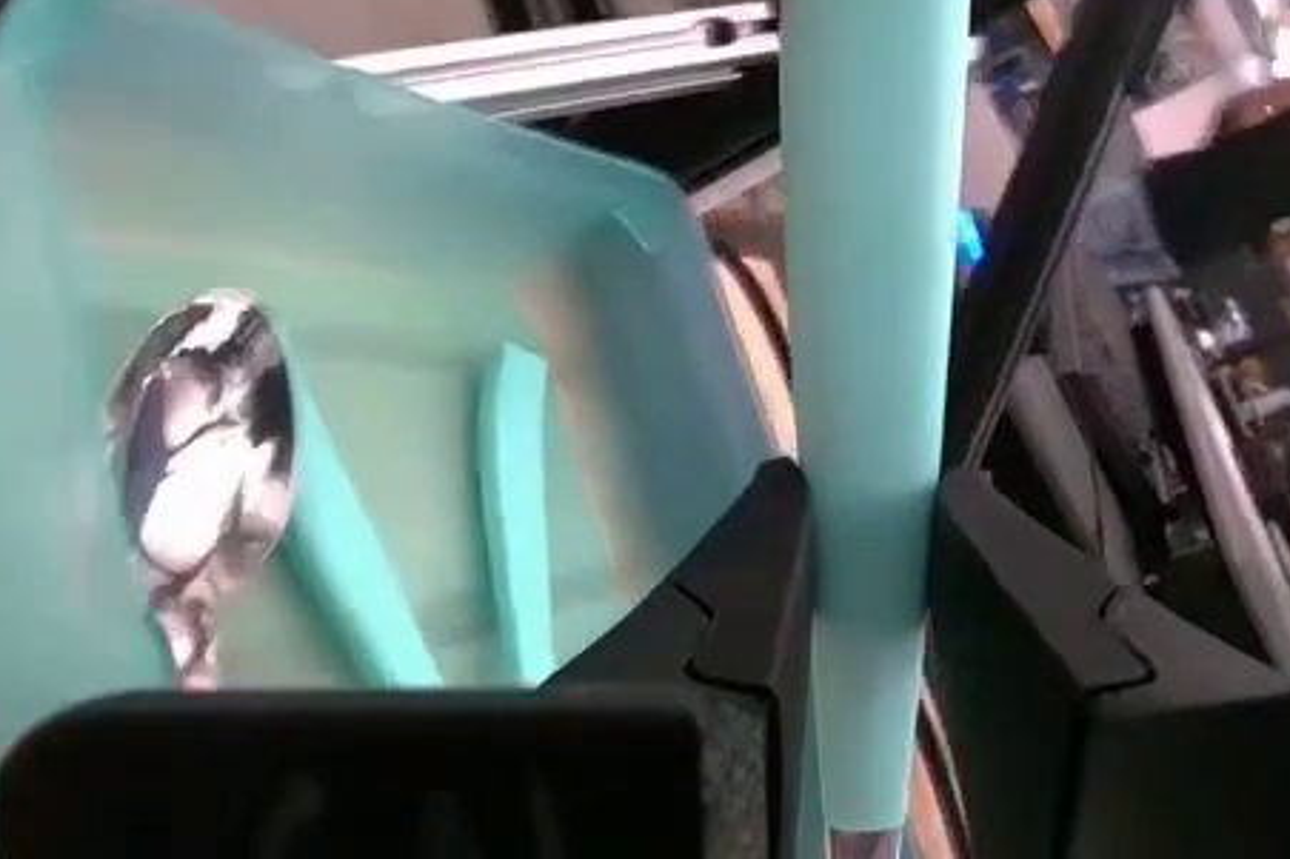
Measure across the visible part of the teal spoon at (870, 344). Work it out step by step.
Actual size: about 1.5 cm
Edges: (791, 343), (948, 346)
Apparent size = sqrt((948 - 791)^2 + (346 - 343)^2) = 157 px
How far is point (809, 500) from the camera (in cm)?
9.4
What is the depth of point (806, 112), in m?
0.077
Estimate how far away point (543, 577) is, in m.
0.249
